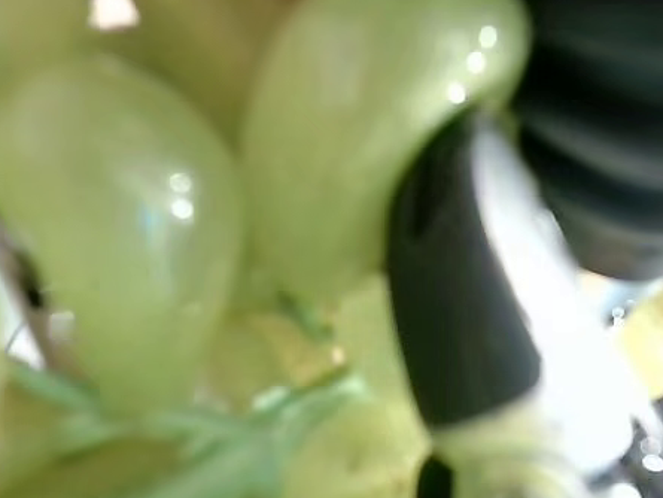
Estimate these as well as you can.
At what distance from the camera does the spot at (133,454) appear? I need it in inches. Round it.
3 inches
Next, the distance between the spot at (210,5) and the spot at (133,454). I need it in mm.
62 millimetres
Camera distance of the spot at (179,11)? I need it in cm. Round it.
7 centimetres
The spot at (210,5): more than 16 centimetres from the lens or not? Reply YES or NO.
NO
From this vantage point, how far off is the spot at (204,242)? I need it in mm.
65 millimetres
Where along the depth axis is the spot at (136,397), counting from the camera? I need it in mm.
68 millimetres
